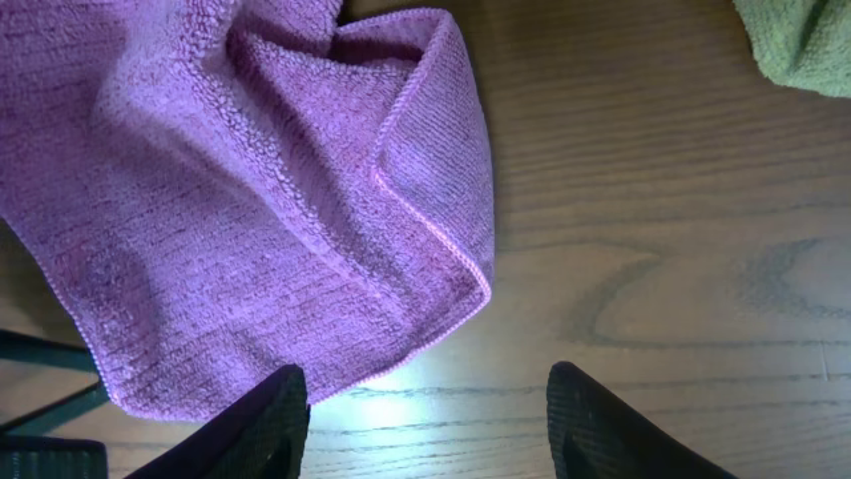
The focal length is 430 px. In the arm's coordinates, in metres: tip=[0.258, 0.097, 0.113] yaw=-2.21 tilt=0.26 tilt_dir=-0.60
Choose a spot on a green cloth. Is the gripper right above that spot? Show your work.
Green cloth: pixel (799, 28)
Going straight down, the gripper lands at: (424, 272)
Error right in the picture ≈ 0.153 m
Error up in the picture ≈ 0.106 m
Picture right, in the arm's axes = (cos(yaw), sin(yaw)) = (cos(-2.21), sin(-2.21)) = (-0.597, -0.803)
Picture up, in the arm's axes = (-sin(yaw), cos(yaw)) = (0.803, -0.597)
Move = error right × picture right + error up × picture up = 0.153 × (-0.597, -0.803) + 0.106 × (0.803, -0.597) = (-0.006, -0.186) m
Target = tip + move = (0.258, 0.097) + (-0.006, -0.186) = (0.252, -0.089) m
Length of the move = √((-0.006)² + (-0.186)²) = 0.186 m
Lined up (within 0.02 m)? 0.186 ≥ 0.02, so no
